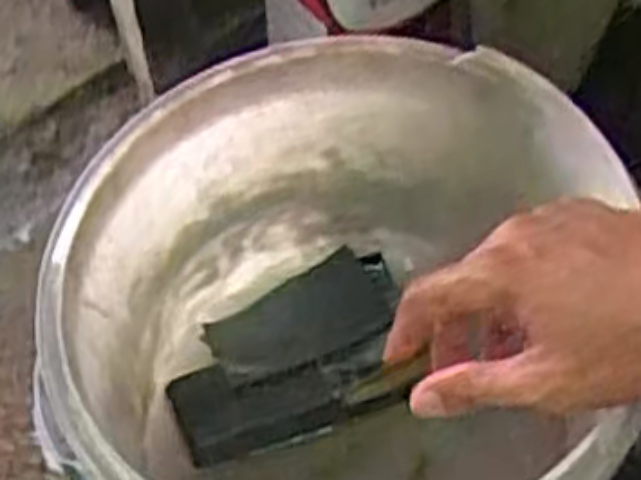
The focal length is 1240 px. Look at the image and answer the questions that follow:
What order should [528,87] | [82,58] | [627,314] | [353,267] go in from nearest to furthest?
[627,314] < [528,87] < [353,267] < [82,58]

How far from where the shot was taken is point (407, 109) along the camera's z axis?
0.653 m

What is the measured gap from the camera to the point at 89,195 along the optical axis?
61.0 cm

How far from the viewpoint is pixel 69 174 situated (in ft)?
3.173

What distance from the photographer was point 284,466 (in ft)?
2.372

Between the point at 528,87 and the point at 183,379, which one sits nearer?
the point at 528,87

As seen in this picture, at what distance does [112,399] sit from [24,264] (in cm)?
28.7

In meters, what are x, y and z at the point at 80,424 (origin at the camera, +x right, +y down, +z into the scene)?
(-0.107, 0.082, 0.547)

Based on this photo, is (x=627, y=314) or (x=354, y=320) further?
(x=354, y=320)

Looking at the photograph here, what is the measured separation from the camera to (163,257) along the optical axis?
70.2cm

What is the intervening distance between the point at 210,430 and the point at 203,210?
5.18 inches

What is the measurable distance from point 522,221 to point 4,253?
0.520 m

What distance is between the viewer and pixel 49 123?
0.989m

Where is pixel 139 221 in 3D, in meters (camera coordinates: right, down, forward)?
(-0.097, -0.010, 0.663)

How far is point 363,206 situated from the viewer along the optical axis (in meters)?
0.748

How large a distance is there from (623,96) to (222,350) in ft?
0.978

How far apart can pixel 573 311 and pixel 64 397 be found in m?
0.225

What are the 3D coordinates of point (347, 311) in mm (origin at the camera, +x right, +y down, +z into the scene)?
(18, 47, 813)

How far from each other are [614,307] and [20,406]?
0.507 meters

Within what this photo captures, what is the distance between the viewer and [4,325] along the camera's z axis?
90.0cm

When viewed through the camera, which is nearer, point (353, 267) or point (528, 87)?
point (528, 87)

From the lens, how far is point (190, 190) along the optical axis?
0.684 meters

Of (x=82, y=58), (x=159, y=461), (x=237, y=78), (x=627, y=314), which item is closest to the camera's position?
(x=627, y=314)
